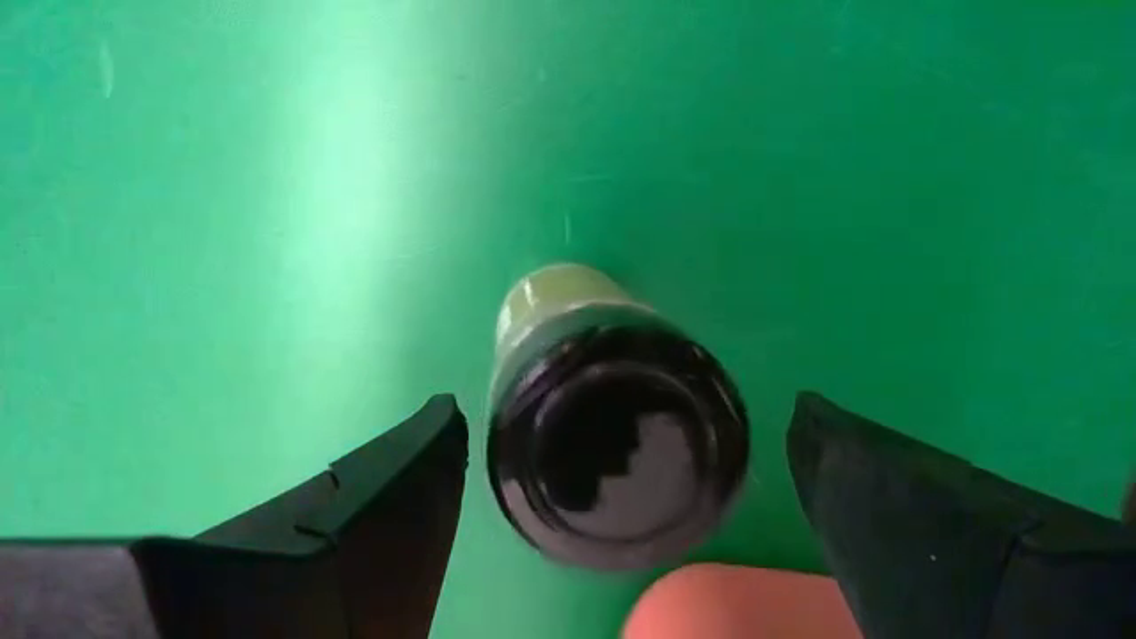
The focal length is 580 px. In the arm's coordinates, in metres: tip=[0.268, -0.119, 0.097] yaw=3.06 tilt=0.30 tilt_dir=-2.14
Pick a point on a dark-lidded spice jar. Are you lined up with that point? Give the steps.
Dark-lidded spice jar: at (616, 441)
Where the gripper would land: (626, 425)
Gap right in the image: about -0.006 m
Gap up in the image: about 0.002 m
Image right, in the arm's axes = (cos(yaw), sin(yaw)) = (cos(3.06), sin(3.06)) = (-0.997, 0.082)
Image up, in the arm's axes = (-sin(yaw), cos(yaw)) = (-0.082, -0.997)
Move = gap right * image right + gap up * image up = -0.006 * (-0.997, 0.082) + 0.002 * (-0.082, -0.997) = (0.006, -0.002) m
New position = tip + move = (0.268, -0.119) + (0.006, -0.002) = (0.274, -0.121) m
Length of the move = sqrt(0.006^2 + (-0.002)^2) = 0.006 m
Lined up (within 0.02 m)? 0.006 < 0.02, so yes
